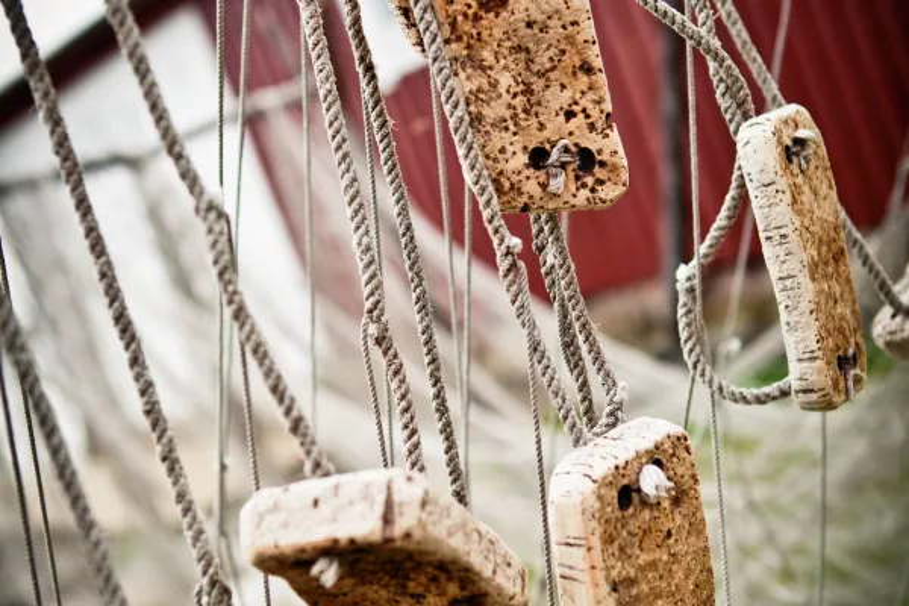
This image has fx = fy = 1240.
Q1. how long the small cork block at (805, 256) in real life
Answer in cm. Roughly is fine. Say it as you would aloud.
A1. twelve centimetres

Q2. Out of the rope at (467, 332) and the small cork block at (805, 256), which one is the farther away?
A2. the rope

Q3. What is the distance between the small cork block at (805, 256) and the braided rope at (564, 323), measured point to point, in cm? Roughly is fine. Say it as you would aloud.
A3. nine centimetres

